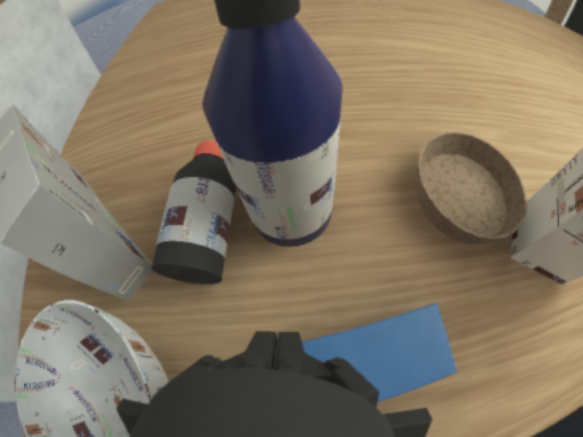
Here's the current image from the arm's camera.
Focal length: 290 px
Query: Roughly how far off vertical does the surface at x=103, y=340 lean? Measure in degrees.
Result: 44°
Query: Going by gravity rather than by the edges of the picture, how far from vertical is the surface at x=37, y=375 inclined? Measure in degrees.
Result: 12°
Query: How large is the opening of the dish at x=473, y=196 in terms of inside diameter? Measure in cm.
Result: 10 cm
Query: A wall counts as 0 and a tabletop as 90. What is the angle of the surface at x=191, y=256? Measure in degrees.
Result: 61°
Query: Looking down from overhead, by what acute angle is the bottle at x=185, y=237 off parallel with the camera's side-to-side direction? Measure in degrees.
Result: 86°
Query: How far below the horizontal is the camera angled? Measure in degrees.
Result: 63°
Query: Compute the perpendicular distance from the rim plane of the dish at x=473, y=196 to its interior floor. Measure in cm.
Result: 2 cm
